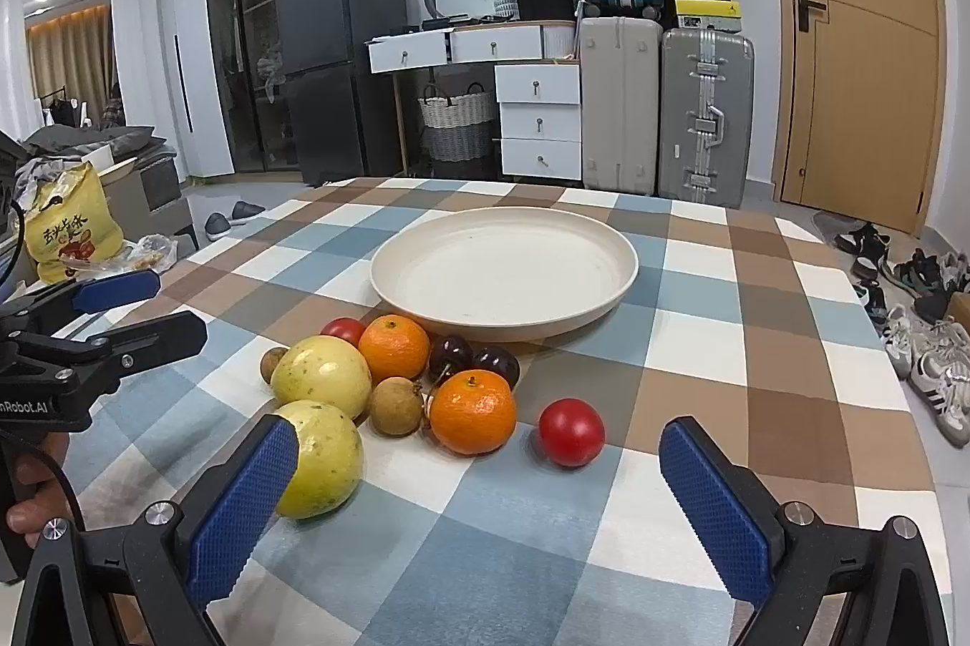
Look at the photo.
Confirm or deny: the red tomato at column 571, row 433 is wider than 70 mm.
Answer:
No.
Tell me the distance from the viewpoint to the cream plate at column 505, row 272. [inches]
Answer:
15 in.
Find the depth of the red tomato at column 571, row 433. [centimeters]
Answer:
21 cm.
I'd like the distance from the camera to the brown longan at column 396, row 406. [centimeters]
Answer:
23 cm.
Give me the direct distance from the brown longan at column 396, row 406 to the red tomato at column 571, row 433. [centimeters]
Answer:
9 cm.
